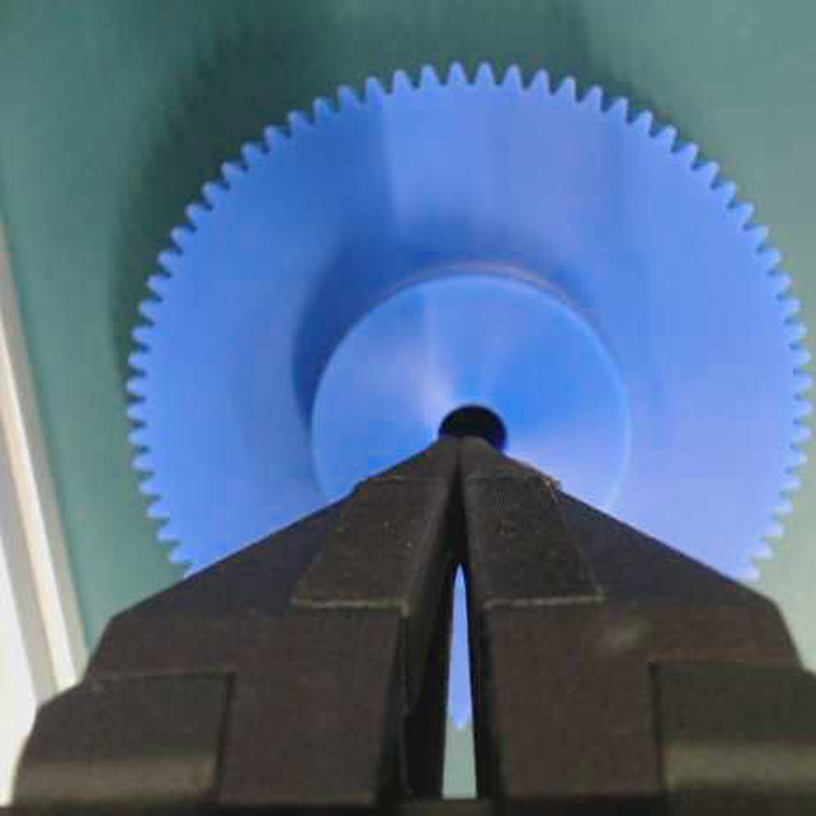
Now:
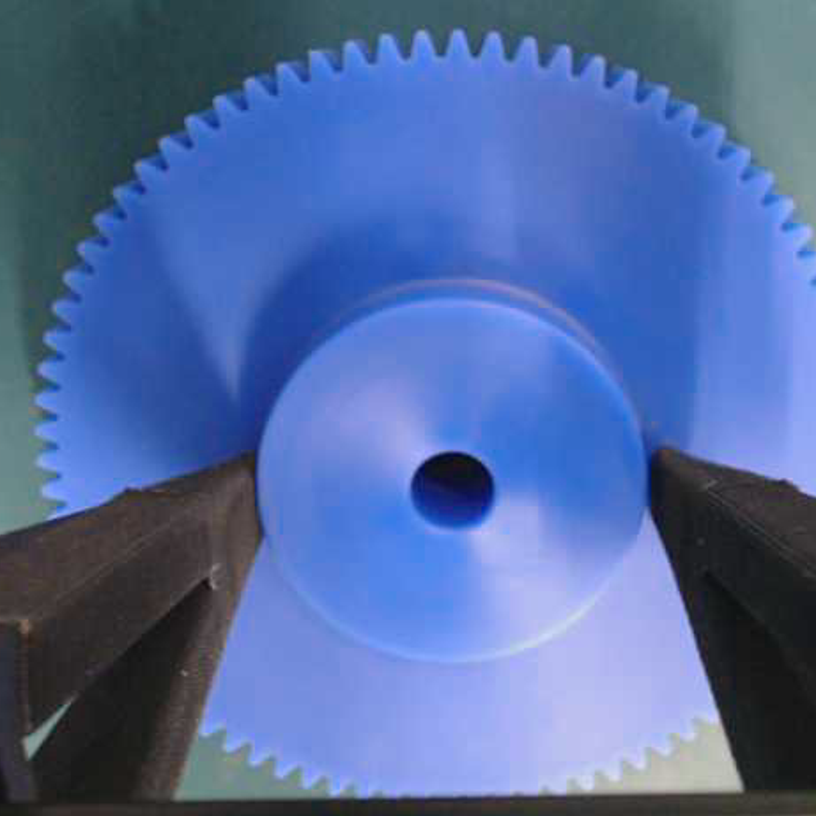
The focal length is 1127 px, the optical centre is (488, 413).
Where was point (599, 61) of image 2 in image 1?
[569, 80]
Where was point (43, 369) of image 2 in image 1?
[131, 360]
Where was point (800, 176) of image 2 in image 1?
[744, 164]
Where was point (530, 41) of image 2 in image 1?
[511, 67]
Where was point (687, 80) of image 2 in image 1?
[644, 92]
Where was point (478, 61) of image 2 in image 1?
[471, 84]
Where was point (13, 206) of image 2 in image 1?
[103, 229]
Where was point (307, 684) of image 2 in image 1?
hidden
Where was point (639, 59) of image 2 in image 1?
[603, 78]
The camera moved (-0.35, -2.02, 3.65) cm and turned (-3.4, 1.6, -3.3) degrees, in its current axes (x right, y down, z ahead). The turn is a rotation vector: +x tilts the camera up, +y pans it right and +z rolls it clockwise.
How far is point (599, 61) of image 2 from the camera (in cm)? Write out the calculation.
In image 1: (569, 80)
Lens distortion: small
With the camera's turn undone = (569, 80) rotated by (3.4, -1.6, 3.3) degrees = (560, 11)
Shift in y = 11 − 61 = -50 px
Pixels from centre = 11 − 413 = -402 px
Depth = (focal length × move down − pixels from centre × move ahead) ÷ shift = (1127 × (-2.02) − (-402) × 3.65) ÷ (-50) = (-2276.54 − (-1467.3)) ÷ (-50) = -809.24 ÷ (-50) = 16.2 cm
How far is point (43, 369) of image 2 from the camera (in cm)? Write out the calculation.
In image 1: (131, 360)
Lens distortion: small
With the camera's turn undone = (131, 360) rotated by (3.4, -1.6, 3.3) degrees = (100, 270)
Shift in y = 270 − 369 = -99 px
Pixels from centre = 270 − 413 = -143 px
Depth = (focal length × move down − pixels from centre × move ahead) ÷ shift = (1127 × (-2.02) − (-143) × 3.65) ÷ (-99) = (-2276.54 − (-521.95)) ÷ (-99) = -1754.59 ÷ (-99) = 17.7 cm
